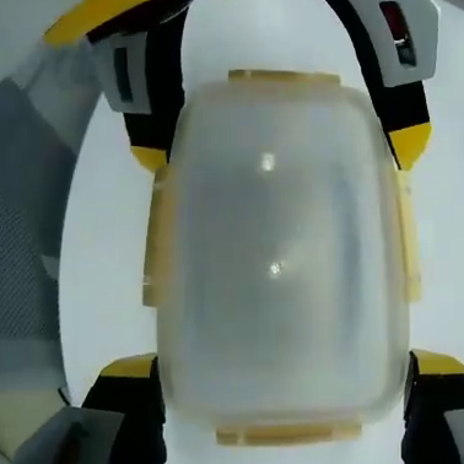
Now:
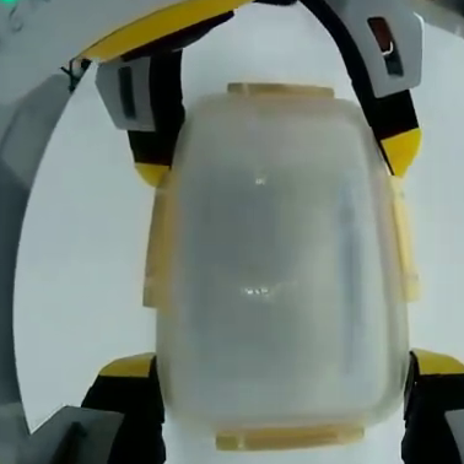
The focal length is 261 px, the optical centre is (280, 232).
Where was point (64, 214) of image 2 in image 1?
hidden
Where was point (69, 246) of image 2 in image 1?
hidden
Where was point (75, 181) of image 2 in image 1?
hidden
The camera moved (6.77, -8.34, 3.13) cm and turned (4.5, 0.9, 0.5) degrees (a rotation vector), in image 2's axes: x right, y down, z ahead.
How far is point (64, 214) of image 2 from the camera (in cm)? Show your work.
Match in image 1: hidden, so can't triangulate
Depth ≈ 17.4 cm
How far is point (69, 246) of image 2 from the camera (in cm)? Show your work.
Match in image 1: hidden, so can't triangulate
Depth ≈ 16.7 cm
